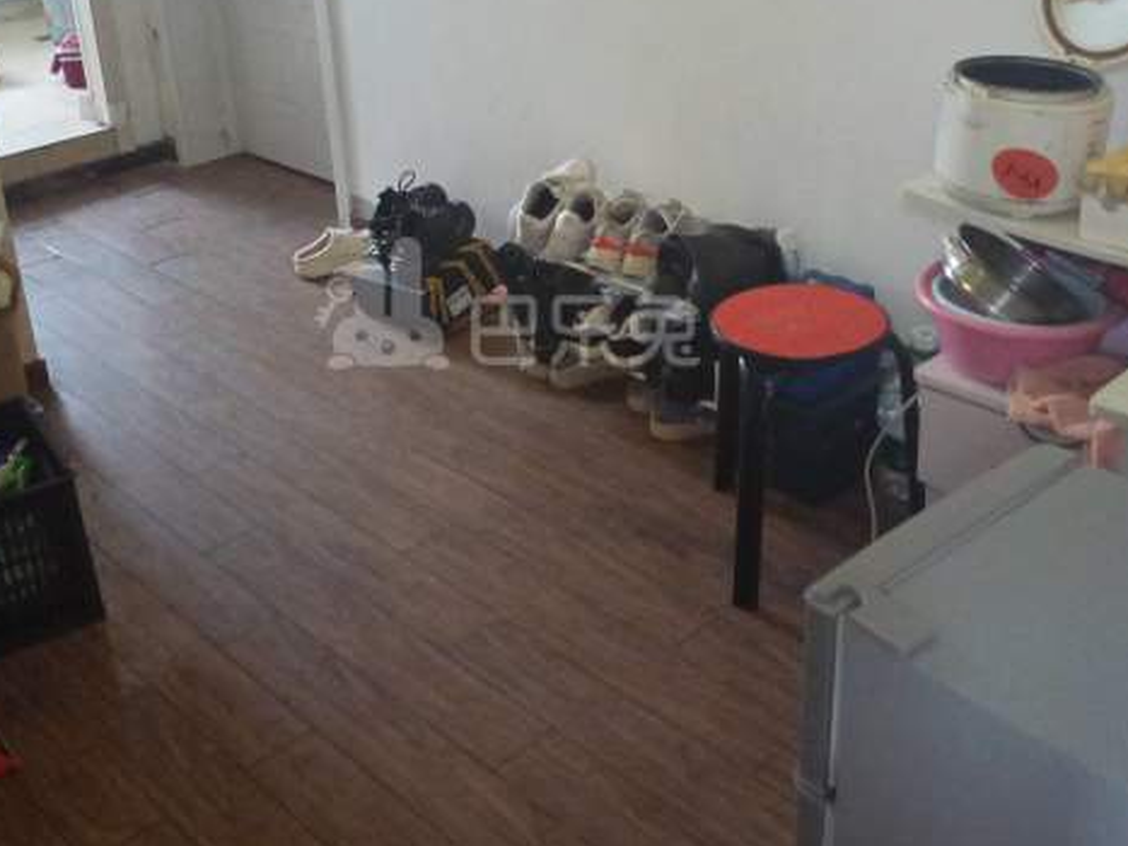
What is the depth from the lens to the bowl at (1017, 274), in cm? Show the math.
Edges: (942, 256), (1092, 308)
Actual size parallel to the image plane: about 25.4 cm
Size in the image = sqrt((1092 - 942)^2 + (308 - 256)^2) = 159 px
Focal length: about 1450 px
Distance from the camera = focal length * actual size / size in the image = 1450 * 25.4 / 159 = 231.6 cm
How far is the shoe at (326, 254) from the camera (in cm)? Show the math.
Edges: (292, 269), (370, 233)
Actual size parallel to the image plane: about 22.8 cm
Size in the image = sqrt((370 - 292)^2 + (269 - 233)^2) = 86 px
Distance from the camera = focal length * actual size / size in the image = 1450 * 22.8 / 86 = 384.4 cm
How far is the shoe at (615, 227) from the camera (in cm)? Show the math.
Edges: (629, 191), (599, 270)
Actual size parallel to the image plane: about 18.1 cm
Size in the image = sqrt((629 - 599)^2 + (270 - 191)^2) = 85 px
Distance from the camera = focal length * actual size / size in the image = 1450 * 18.1 / 85 = 308.8 cm
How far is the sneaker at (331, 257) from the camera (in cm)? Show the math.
Edges: (292, 269), (370, 233)
Actual size parallel to the image plane: about 22.8 cm
Size in the image = sqrt((370 - 292)^2 + (269 - 233)^2) = 86 px
Distance from the camera = focal length * actual size / size in the image = 1450 * 22.8 / 86 = 384.4 cm
